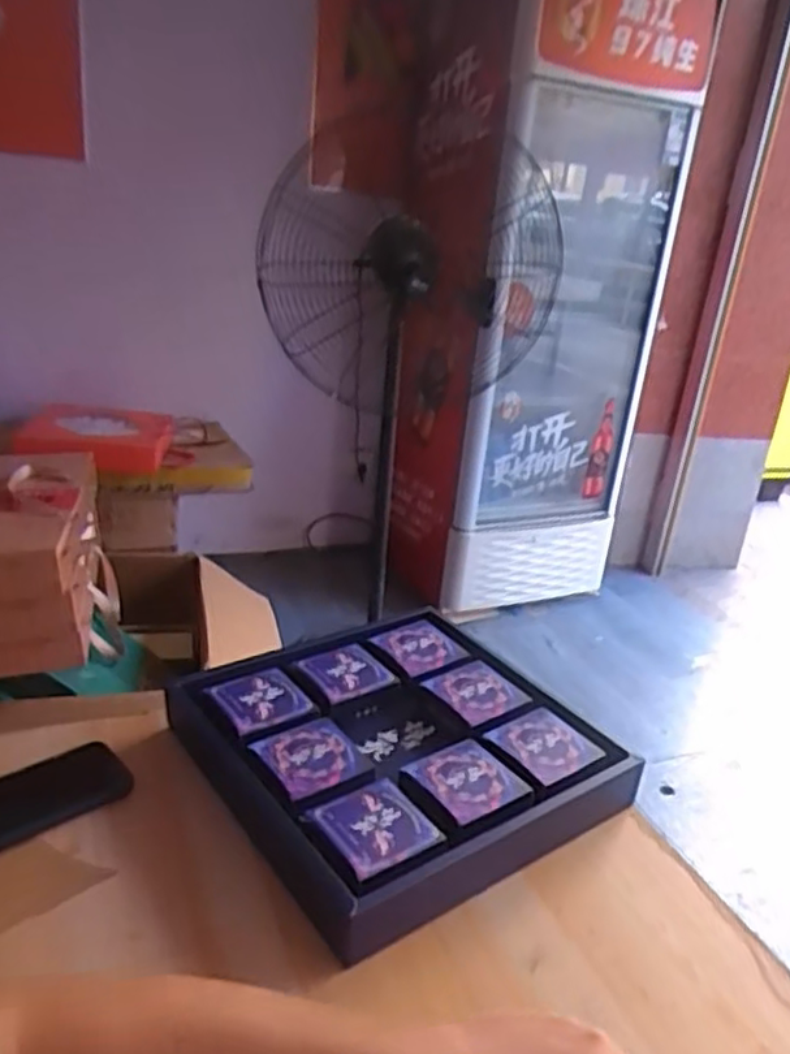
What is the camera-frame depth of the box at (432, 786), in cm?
83.0
